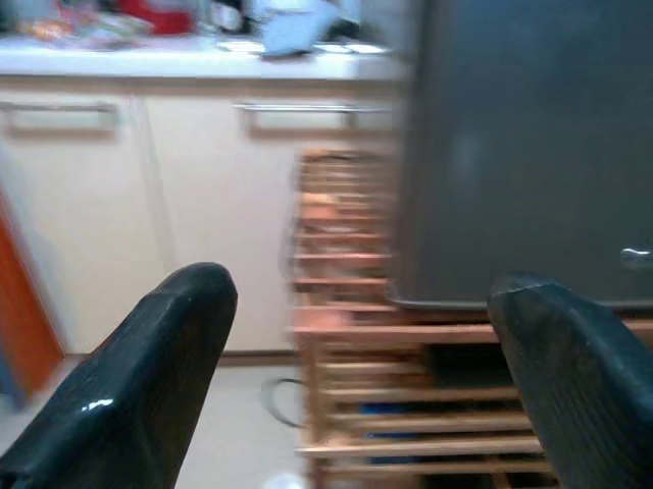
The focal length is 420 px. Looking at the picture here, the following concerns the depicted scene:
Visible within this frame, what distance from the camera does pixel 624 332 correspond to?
69mm

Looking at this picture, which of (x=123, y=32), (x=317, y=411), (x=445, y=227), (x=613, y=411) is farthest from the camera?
(x=123, y=32)

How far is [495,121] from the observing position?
1.036ft

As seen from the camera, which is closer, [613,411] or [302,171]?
[613,411]

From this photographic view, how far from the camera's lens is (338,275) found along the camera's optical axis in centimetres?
47.4

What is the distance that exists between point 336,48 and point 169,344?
30.52 inches

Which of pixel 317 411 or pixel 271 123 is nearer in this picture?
pixel 317 411

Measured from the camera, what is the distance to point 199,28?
40.74 inches

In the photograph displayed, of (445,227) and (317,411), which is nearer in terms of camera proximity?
(445,227)

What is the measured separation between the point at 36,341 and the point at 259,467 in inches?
24.20

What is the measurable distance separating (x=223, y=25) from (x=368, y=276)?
2.870 feet

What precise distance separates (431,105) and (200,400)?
293 mm

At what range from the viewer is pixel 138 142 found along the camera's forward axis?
30.81 inches

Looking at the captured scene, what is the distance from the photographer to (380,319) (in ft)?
1.372

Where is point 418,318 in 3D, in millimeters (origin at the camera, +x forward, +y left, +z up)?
(417, -89, -74)

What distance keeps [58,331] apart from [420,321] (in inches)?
37.45

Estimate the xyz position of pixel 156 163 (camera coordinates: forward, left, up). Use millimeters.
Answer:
(804, 336, 157)

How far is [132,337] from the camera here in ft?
0.217

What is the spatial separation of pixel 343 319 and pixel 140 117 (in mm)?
590

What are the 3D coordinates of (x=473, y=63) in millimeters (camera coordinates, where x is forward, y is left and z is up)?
(294, -102, 129)

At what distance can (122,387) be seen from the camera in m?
0.058

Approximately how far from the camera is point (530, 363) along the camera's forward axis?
85mm

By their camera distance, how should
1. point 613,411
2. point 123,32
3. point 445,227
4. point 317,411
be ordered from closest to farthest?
1. point 613,411
2. point 445,227
3. point 317,411
4. point 123,32
